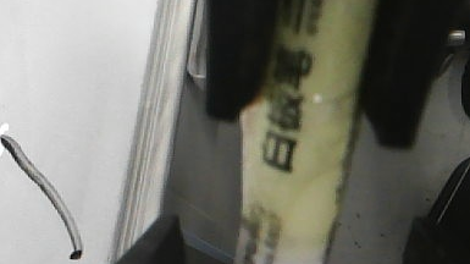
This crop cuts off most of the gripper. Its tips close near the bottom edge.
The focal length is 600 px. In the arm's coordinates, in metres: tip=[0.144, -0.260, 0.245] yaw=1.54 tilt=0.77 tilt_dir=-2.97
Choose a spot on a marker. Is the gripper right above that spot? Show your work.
Marker: pixel (299, 124)
Going straight down, the gripper lands at: (291, 259)
Error right in the picture ~ 0.007 m
Error up in the picture ~ 0.014 m
Picture right, in the arm's axes = (cos(yaw), sin(yaw)) = (cos(1.54), sin(1.54)) = (0.031, 1.000)
Picture up, in the arm's axes = (-sin(yaw), cos(yaw)) = (-1.000, 0.031)
Move = error right * picture right + error up * picture up = 0.007 * (0.031, 1.000) + 0.014 * (-1.000, 0.031) = (-0.014, 0.007) m
New position = tip + move = (0.144, -0.260) + (-0.014, 0.007) = (0.130, -0.253) m
Distance to move = sqrt((-0.014)**2 + 0.007**2) = 0.016 m
Lined up (within 0.02 m)? 0.016 < 0.02, so yes
